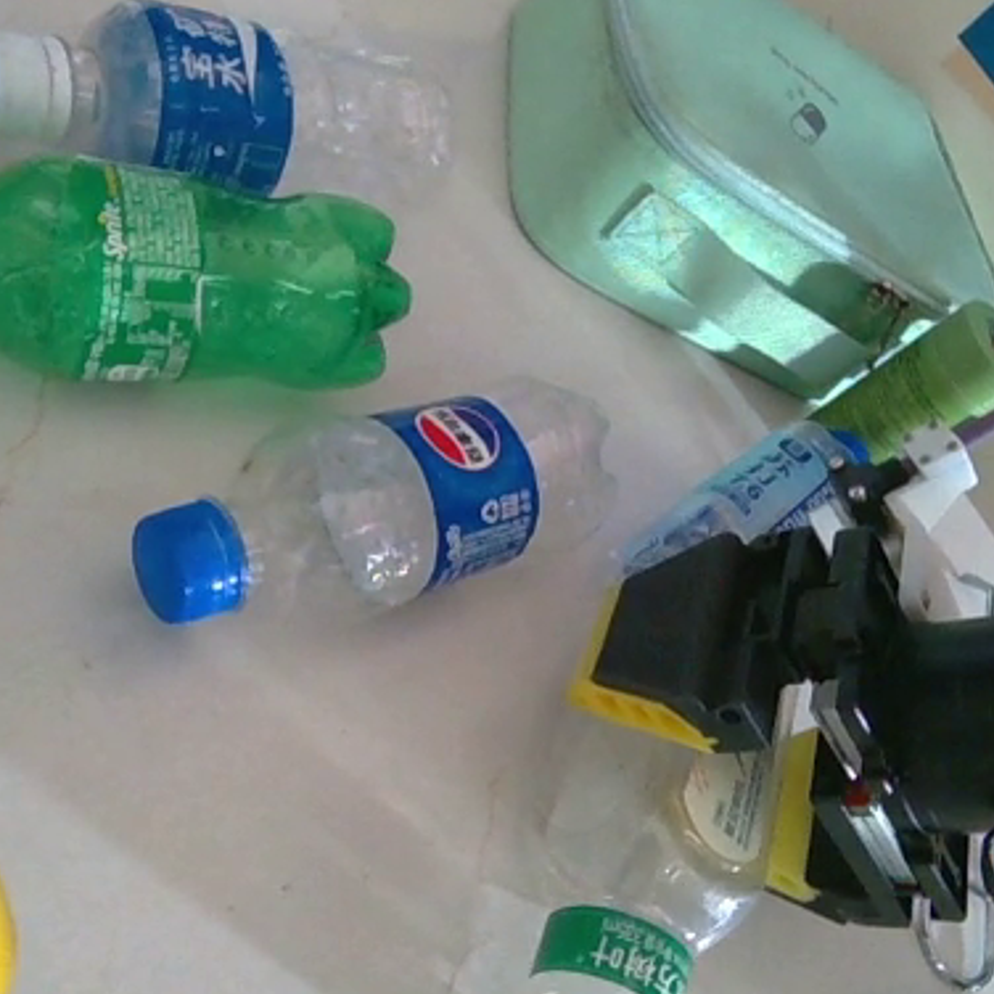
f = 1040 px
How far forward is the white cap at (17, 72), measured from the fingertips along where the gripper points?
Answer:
253 mm
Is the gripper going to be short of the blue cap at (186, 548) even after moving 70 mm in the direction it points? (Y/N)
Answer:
Y
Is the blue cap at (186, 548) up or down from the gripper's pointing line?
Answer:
down
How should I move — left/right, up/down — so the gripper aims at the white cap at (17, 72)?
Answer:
145 mm left, then 58 mm up
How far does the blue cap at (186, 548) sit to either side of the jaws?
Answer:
83 mm left
